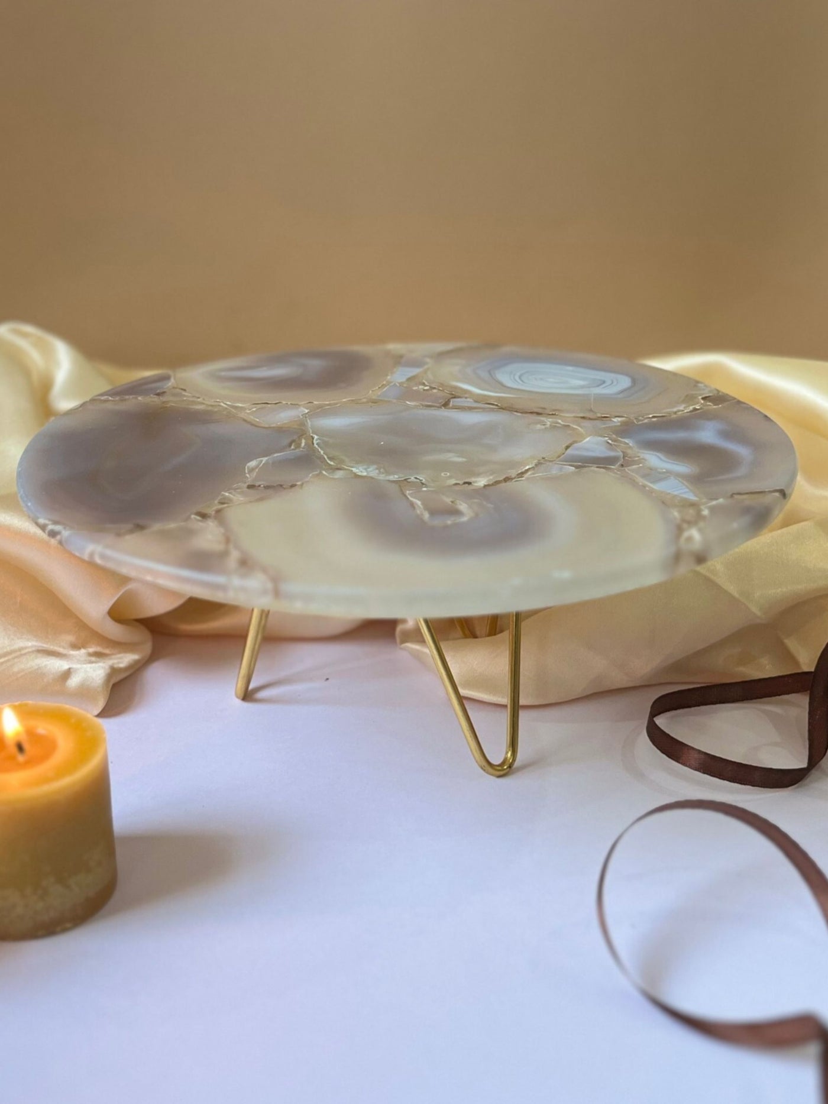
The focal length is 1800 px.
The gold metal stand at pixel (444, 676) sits 71.6 cm from the camera.
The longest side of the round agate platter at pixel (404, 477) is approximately 28.6 cm.
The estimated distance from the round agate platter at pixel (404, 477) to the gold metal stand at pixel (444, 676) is 9.1 cm.
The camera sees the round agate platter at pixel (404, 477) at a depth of 67.0 cm.
